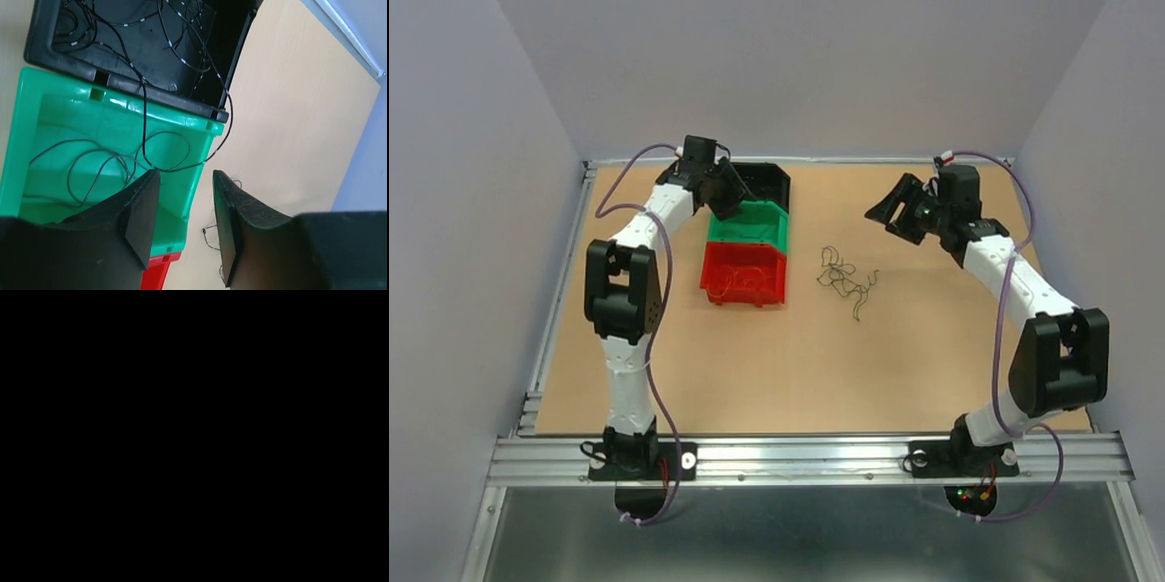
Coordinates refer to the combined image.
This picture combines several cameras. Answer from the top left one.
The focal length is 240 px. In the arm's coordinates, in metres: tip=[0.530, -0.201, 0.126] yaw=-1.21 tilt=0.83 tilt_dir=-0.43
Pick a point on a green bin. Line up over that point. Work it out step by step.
Green bin: pixel (24, 121)
Where the gripper would land: (122, 136)
Error right in the image ≈ -0.075 m
Error up in the image ≈ 0.040 m
Image right, in the arm's axes = (cos(yaw), sin(yaw)) = (cos(-1.21), sin(-1.21)) = (0.353, -0.936)
Image up, in the arm's axes = (-sin(yaw), cos(yaw)) = (0.936, 0.353)
Move = error right · image right + error up · image up = -0.075 · (0.353, -0.936) + 0.040 · (0.936, 0.353) = (0.011, 0.084) m
Target = tip + move = (0.530, -0.201) + (0.011, 0.084) = (0.541, -0.117) m
Length of the move = √(0.011² + 0.084²) = 0.085 m
Lined up before the move (within 0.02 m)? 0.085 ≥ 0.02, so no
